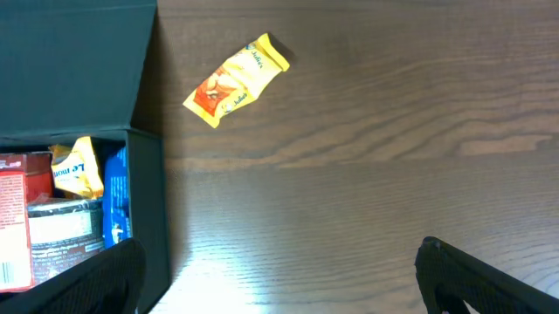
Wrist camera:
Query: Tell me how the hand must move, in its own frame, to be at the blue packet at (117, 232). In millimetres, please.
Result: Left by 167 mm, then down by 123 mm, then forward by 160 mm.
